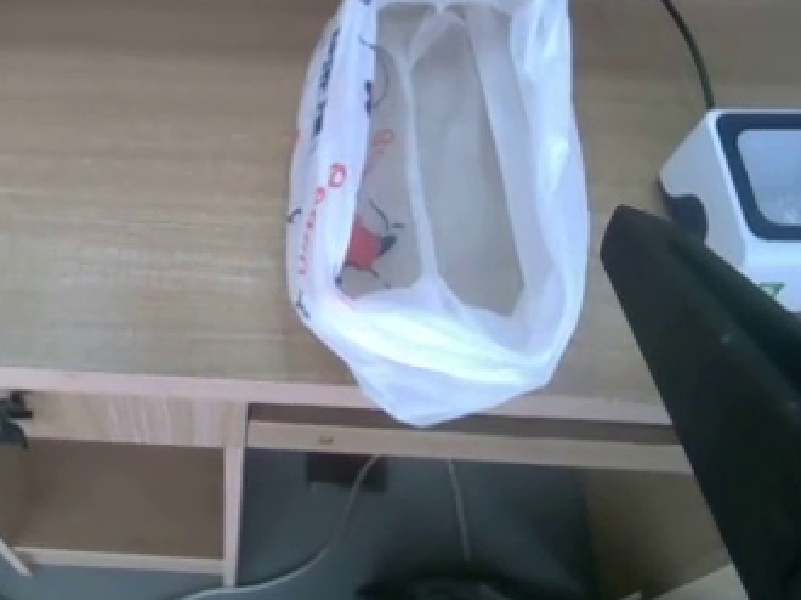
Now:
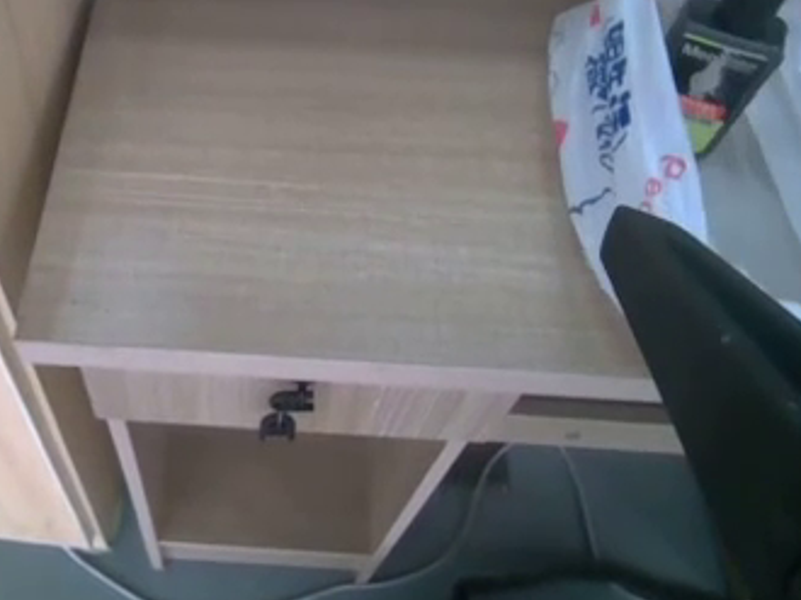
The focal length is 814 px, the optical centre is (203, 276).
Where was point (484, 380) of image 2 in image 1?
[178, 387]
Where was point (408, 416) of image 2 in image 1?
[151, 424]
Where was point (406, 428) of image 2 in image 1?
[158, 436]
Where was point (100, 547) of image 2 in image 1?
out of view
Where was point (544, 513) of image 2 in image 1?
[420, 515]
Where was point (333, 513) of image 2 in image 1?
[192, 517]
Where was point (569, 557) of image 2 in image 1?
[441, 559]
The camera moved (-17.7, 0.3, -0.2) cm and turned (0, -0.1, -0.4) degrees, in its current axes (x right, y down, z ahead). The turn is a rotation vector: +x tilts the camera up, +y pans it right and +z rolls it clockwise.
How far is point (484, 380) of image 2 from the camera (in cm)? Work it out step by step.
In image 1: (178, 387)
Lens distortion: small
Corrected for the turn = (178, 387) rotated by (0, 0.1, 0.4) degrees = (179, 387)
Parallax in x = 179 − 484 = -305 px
Pixels from centre = 179 − 203 = -24 px
Depth = (focal length × move right − pixels from centre × move ahead) / parallax = (814 × (-17.7) − (-24) × (-0.2)) / (-305) = (-14407.8 − 4.8) / (-305) = -14412.6 / (-305) = 47.3 cm
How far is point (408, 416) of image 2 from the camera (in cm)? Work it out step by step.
In image 1: (151, 424)
Lens distortion: small
Corrected for the turn = (151, 424) rotated by (0, 0.1, 0.4) degrees = (151, 424)
Parallax in x = 151 − 408 = -257 px
Pixels from centre = 151 − 203 = -52 px
Depth = (focal length × move right − pixels from centre × move ahead) / parallax = (814 × (-17.7) − (-52) × (-0.2)) / (-257) = (-14407.8 − 10.4) / (-257) = -14418.2 / (-257) = 56.1 cm
